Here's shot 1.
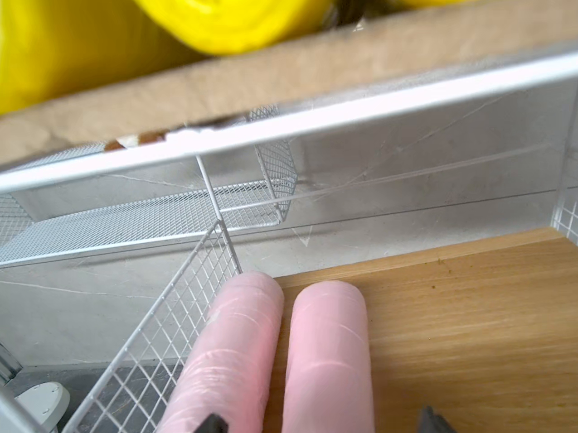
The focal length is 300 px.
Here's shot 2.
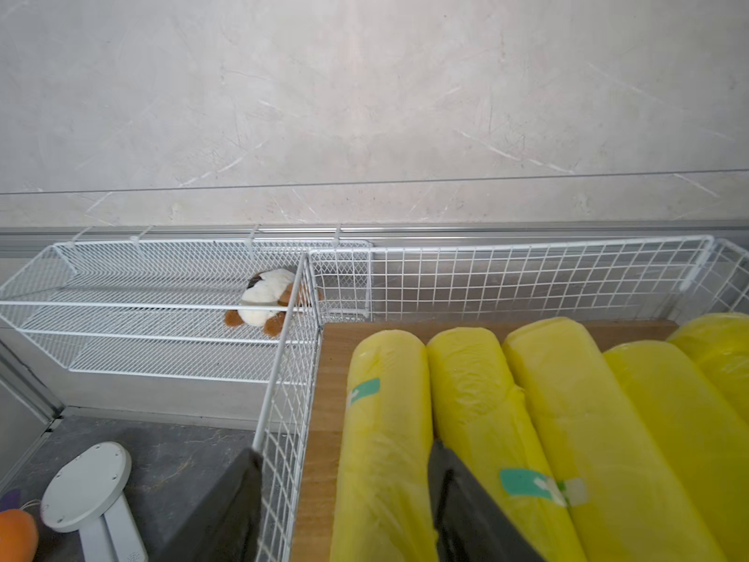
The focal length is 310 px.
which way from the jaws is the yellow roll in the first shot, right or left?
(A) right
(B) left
(B)
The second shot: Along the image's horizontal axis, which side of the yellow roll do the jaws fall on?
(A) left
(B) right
(A)
